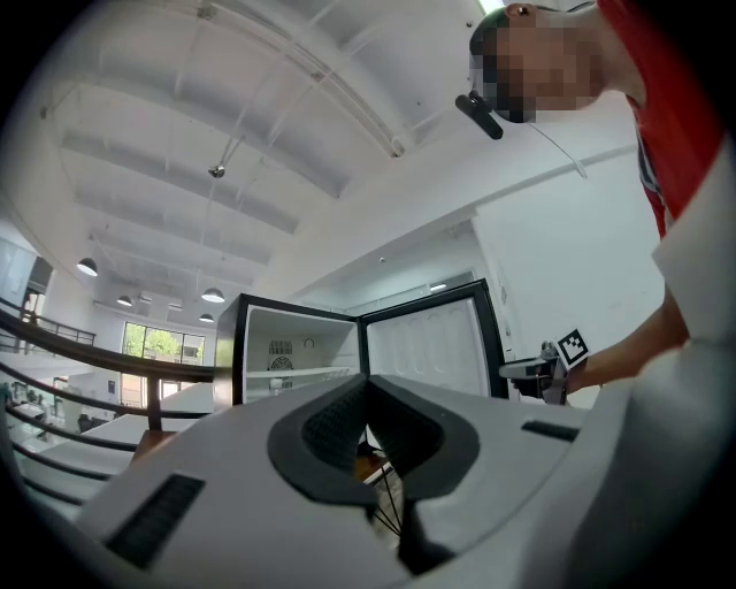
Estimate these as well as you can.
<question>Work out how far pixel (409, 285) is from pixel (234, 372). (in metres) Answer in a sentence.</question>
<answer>The 3D distance between pixel (409, 285) and pixel (234, 372) comes to 3.89 m.</answer>
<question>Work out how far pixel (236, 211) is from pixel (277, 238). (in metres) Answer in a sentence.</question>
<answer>Taking depth into account, pixel (236, 211) and pixel (277, 238) are 1.21 m apart.</answer>
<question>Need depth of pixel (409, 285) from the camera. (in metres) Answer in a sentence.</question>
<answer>Looking through the camera, pixel (409, 285) is about 3.96 m away.</answer>
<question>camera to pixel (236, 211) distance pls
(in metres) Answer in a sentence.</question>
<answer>The estimated depth of pixel (236, 211) from the camera is 2.78 m.</answer>
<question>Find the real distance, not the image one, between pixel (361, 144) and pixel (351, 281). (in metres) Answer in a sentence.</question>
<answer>The vector from pixel (361, 144) to pixel (351, 281) has a length of 3.49 m.</answer>
